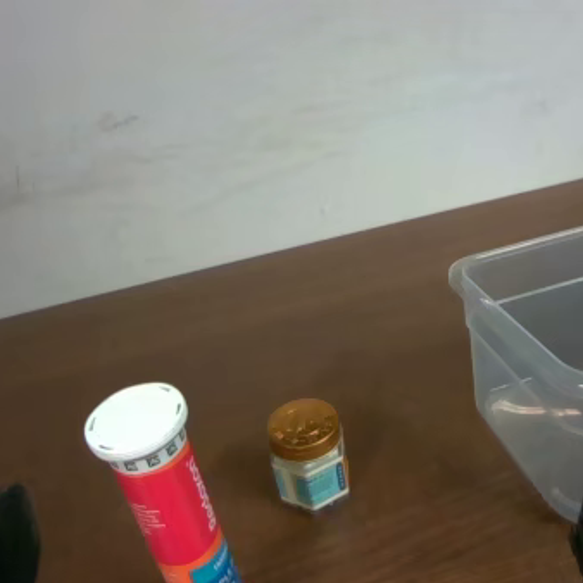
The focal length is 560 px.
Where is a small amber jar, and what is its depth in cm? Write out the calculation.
Location: (304, 423)
Opposite edges: (299, 401), (317, 510)
Apparent size = sqrt((317 - 299)^2 + (510 - 401)^2) = 110 px
Actual size ≈ 6.0 cm
Distance from the camera = focal length * actual size / apparent size = 560 * 6.0 / 110 = 30.5 cm
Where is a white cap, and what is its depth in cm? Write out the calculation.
Location: (140, 416)
Opposite edges: (90, 445), (182, 398)
Apparent size = sqrt((182 - 90)^2 + (445 - 398)^2) = 103 px
Actual size ≈ 3.1 cm
Distance from the camera = focal length * actual size / apparent size = 560 * 3.1 / 103 = 16.9 cm
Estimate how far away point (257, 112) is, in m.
0.56
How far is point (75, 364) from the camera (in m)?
0.49
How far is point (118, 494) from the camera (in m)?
0.35
